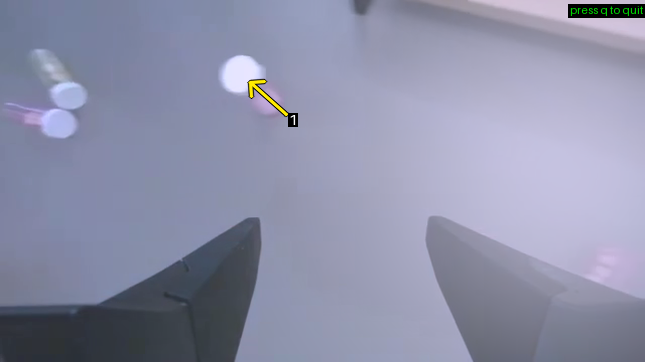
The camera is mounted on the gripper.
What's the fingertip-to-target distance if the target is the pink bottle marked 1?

Roughly 0.157 m.

